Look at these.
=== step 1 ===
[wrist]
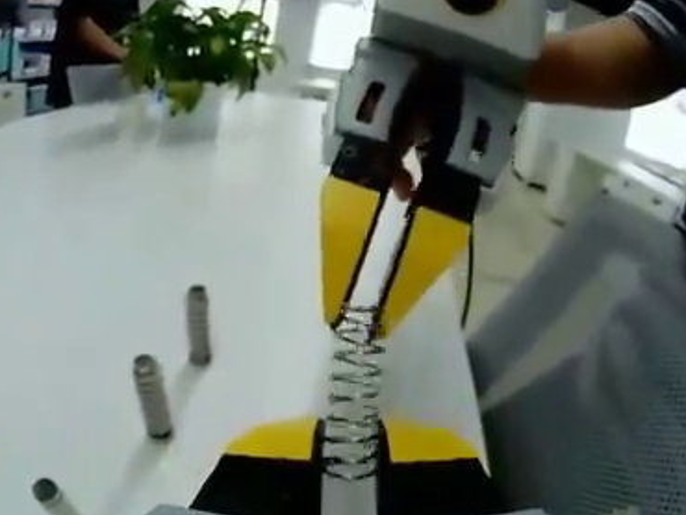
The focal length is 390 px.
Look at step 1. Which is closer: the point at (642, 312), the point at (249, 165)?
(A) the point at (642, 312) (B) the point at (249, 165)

A

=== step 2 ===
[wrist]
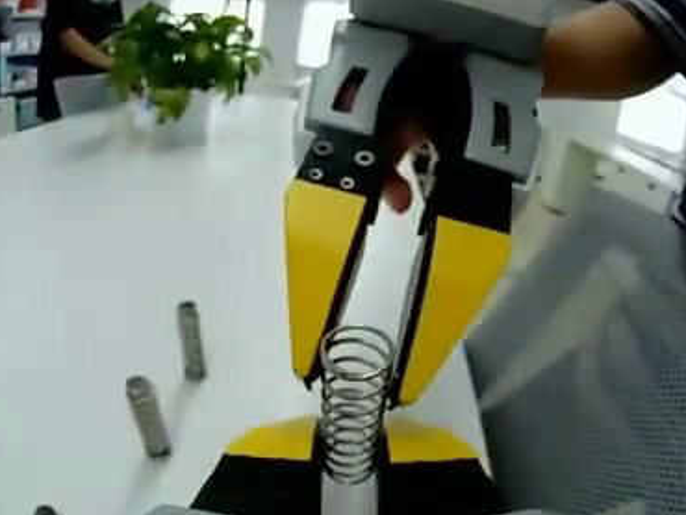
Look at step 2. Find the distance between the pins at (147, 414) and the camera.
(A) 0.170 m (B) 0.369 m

A

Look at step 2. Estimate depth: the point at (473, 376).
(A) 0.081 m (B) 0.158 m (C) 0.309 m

C

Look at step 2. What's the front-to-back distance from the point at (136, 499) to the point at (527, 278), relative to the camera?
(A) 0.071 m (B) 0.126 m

B

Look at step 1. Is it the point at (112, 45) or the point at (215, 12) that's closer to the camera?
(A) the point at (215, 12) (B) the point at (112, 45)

A

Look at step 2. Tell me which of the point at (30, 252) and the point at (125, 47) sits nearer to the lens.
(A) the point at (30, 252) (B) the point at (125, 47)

A

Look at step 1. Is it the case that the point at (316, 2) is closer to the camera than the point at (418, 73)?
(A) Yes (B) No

B

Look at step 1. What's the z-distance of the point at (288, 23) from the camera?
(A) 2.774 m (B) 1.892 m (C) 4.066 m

C

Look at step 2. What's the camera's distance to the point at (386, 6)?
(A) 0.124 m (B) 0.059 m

A

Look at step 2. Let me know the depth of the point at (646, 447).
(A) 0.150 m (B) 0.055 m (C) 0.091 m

A

